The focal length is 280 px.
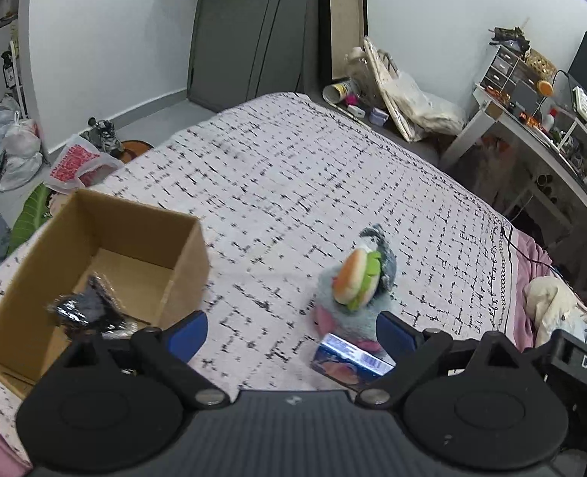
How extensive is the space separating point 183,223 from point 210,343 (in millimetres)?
120

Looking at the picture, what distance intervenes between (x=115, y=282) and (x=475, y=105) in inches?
44.49

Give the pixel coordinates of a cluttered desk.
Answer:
(534, 119)

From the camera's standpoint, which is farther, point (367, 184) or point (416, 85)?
point (416, 85)

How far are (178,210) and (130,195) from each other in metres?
0.077

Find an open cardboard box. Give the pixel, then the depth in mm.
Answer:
(106, 229), 257 mm

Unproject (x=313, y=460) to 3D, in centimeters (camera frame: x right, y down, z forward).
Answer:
(0.4, 4.0, 4.0)

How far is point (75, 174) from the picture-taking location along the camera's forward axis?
2.562ft

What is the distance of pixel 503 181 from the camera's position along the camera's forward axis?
0.762 metres

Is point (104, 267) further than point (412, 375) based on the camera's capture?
Yes

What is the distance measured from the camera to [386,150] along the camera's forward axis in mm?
582

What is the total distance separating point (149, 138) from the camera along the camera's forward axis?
3.827 feet

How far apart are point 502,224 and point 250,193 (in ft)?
1.854

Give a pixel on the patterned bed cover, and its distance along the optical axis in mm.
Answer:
(296, 191), 412 mm

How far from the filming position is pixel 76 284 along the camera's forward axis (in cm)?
24.4

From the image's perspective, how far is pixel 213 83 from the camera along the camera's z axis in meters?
1.340

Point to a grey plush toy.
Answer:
[358, 322]

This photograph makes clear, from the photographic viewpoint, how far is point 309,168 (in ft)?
1.544

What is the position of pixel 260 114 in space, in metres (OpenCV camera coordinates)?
(-0.070, -0.261, 0.554)

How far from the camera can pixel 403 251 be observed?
383mm
